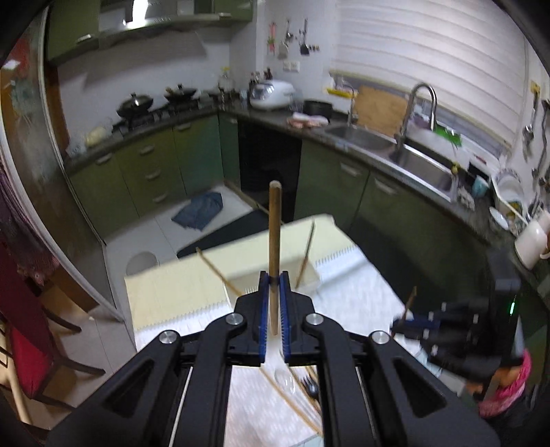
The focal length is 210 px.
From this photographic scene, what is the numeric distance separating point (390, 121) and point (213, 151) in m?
1.405

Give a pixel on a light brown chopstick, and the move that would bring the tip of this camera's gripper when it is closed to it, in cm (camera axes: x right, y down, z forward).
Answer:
(275, 234), offset (0.2, -3.0, -1.0)

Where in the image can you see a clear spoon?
(285,380)

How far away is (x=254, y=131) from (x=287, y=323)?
1.383 meters

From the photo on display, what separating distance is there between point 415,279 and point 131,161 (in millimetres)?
1915

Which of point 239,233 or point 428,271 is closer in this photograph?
point 428,271

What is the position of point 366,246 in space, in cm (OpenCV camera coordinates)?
(49.2, 10.4, 103.7)

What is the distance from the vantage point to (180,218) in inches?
66.10

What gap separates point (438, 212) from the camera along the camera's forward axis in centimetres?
64.6

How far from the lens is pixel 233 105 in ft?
4.972

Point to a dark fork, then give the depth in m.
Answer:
(307,386), 0.308 m

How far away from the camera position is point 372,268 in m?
0.512

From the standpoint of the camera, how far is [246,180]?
168.4 cm

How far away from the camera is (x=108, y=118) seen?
115.3 centimetres

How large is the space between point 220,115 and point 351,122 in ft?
3.314

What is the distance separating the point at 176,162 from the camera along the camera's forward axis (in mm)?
1516

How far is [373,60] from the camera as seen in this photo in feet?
3.143

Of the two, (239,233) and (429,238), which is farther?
(239,233)

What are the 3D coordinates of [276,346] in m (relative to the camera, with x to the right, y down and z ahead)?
(0.008, 0.237, 0.372)

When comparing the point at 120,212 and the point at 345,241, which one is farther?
the point at 120,212
